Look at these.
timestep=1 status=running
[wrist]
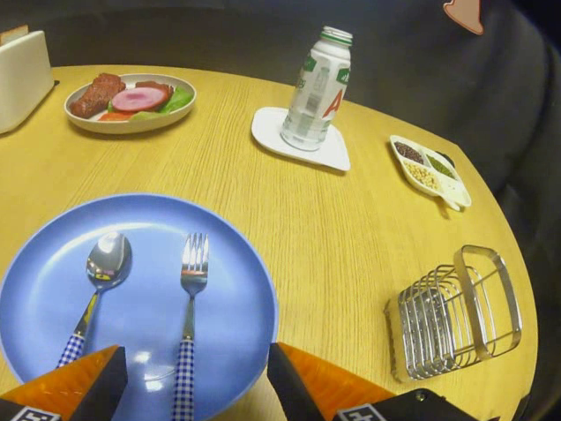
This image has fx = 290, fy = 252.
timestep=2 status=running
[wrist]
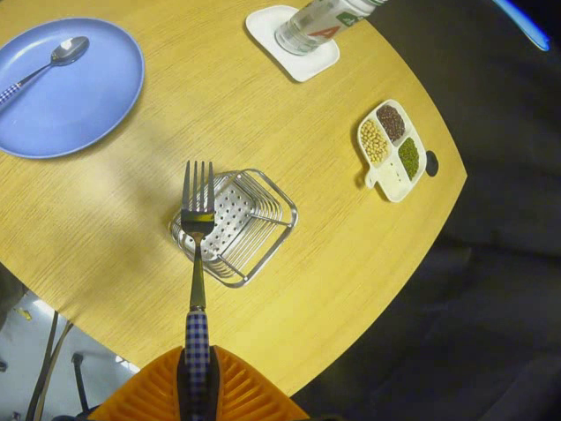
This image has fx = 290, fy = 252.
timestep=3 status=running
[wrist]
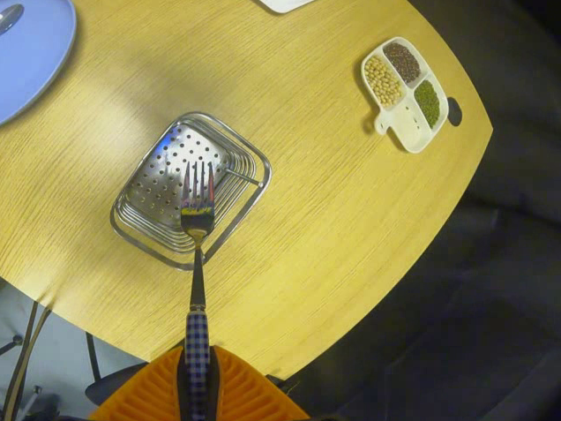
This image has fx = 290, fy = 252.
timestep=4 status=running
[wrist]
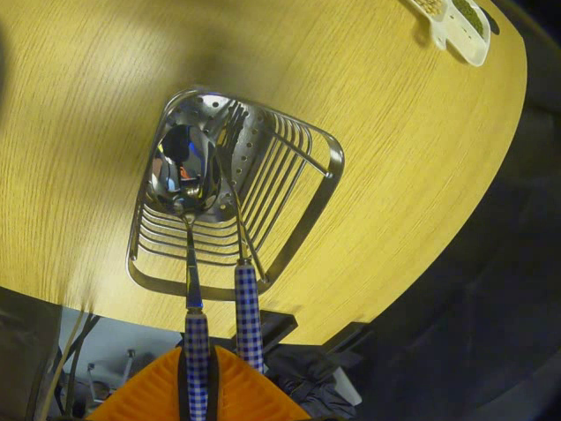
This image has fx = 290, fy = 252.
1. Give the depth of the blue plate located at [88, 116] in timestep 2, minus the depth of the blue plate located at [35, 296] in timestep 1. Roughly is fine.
4 inches.
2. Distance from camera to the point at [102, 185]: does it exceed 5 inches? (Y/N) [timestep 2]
Y.
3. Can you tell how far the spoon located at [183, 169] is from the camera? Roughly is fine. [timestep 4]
7 inches.
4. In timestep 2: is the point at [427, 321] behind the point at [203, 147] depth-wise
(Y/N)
Y.
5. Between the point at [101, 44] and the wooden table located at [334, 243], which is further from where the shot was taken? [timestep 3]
The wooden table located at [334, 243].
